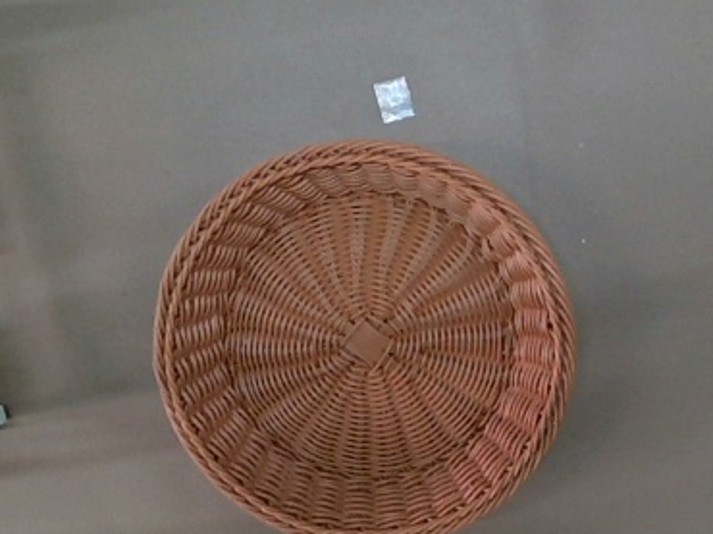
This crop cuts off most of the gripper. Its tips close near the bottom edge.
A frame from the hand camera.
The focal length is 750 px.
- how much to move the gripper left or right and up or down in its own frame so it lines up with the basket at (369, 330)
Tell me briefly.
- Shift 46 mm to the left and 46 mm down.
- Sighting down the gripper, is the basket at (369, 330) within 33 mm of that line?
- nope
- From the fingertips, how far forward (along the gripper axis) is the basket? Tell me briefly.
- Roughly 402 mm.
